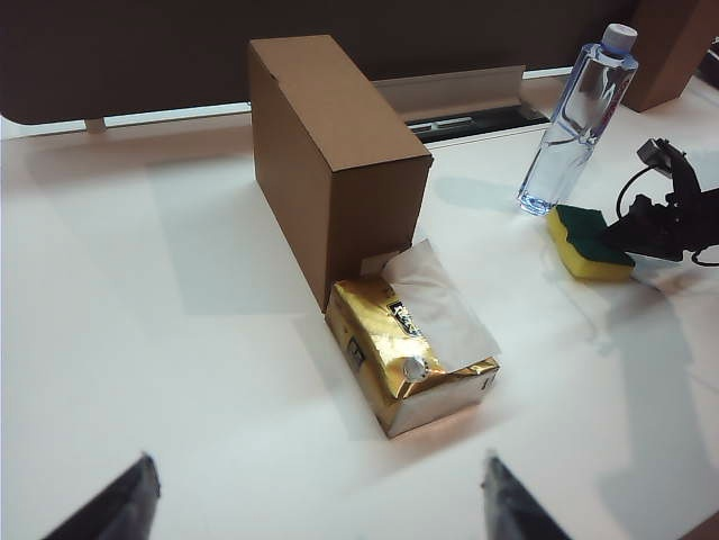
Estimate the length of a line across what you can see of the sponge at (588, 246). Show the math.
Actual size ≈ 11.3 cm
Endpoints: (560, 205), (611, 280)
Size in pixels = √((611 - 560)² + (280 - 205)²) = 91 px
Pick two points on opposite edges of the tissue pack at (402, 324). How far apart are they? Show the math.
Actual size ≈ 13.4 cm
Endpoints: (378, 277), (448, 413)
Size in pixels = √((448 - 378)² + (413 - 277)²) = 153 px
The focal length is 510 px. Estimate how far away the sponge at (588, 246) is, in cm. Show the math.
Distance = focal length · actual size / size in pixels = 510 · 11.3 / 91 = 63.3 cm
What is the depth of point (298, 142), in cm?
45.1
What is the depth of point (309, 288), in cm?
53.1
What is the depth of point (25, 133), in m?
0.647
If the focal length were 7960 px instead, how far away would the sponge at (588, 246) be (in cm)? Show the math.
Distance = focal length · actual size / size in pixels = 7960 · 11.3 / 91 = 988.4 cm
